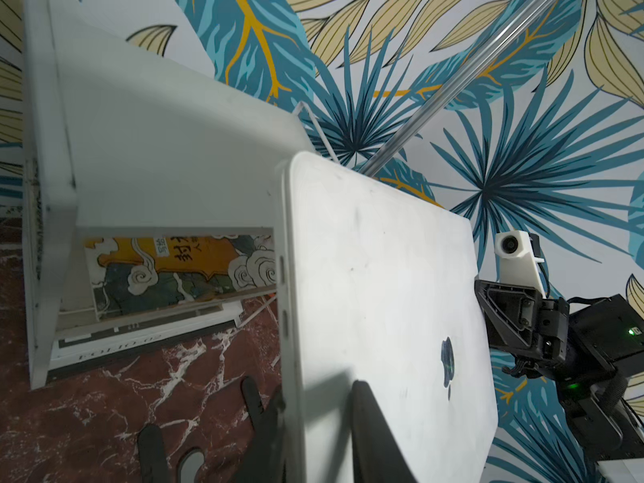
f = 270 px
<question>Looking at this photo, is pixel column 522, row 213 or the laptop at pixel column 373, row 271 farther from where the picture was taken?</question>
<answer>pixel column 522, row 213</answer>
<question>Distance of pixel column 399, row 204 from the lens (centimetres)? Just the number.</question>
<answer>14.7</answer>
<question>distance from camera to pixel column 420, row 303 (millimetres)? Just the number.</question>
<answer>152</answer>
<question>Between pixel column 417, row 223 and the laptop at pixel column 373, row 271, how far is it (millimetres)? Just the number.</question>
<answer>68</answer>
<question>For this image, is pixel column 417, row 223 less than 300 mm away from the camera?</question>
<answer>yes</answer>
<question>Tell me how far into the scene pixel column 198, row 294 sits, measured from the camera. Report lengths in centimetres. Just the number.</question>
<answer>32.2</answer>
